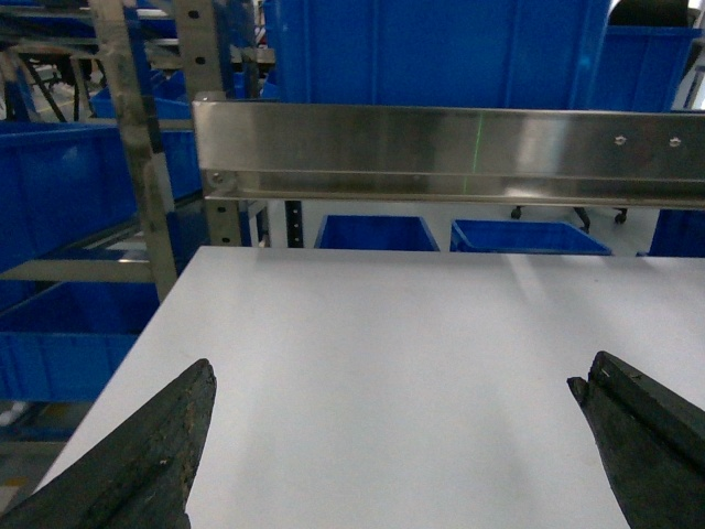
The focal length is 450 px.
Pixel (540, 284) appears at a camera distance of 506 millimeters.
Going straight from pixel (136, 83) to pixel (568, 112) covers 495 millimeters.
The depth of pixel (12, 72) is 1201 millimeters.
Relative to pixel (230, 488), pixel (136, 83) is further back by 251 millimeters.
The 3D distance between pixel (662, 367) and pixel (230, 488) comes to 372 millimeters.
